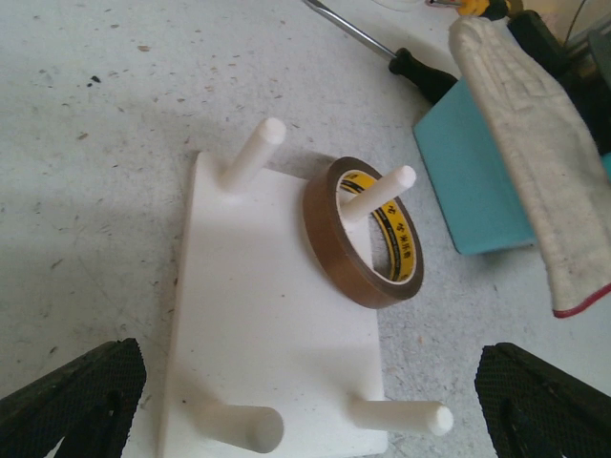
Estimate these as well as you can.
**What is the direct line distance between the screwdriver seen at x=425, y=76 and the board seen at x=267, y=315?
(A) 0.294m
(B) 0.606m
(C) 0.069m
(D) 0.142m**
A

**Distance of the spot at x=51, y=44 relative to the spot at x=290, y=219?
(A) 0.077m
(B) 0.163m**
B

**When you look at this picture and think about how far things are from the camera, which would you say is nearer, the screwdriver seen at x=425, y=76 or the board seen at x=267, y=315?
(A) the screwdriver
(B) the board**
B

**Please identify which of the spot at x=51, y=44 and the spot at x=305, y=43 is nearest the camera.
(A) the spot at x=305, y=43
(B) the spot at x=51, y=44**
B

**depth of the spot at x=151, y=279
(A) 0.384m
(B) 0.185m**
B

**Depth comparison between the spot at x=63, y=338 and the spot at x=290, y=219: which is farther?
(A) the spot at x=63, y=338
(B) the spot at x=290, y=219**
B

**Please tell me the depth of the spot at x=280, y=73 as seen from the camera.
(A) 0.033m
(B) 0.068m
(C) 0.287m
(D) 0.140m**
C

